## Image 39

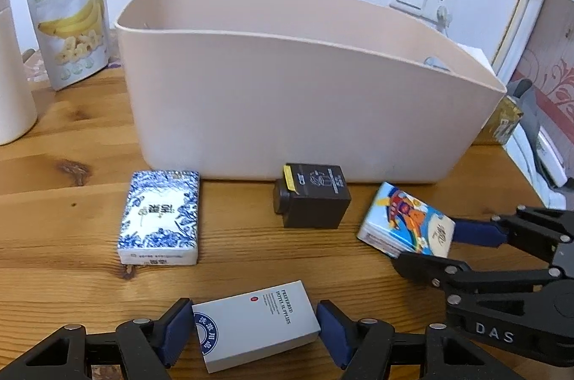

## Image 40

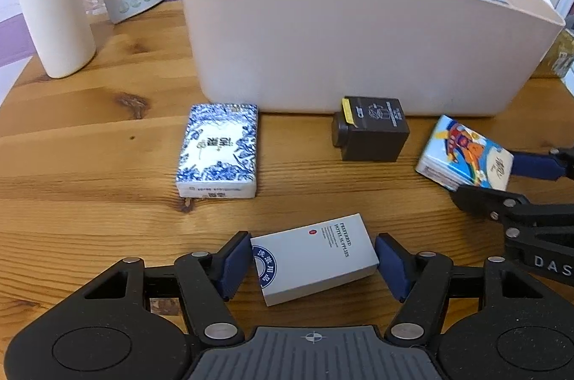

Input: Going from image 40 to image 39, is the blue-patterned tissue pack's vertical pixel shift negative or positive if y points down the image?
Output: positive
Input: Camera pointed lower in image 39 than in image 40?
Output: no
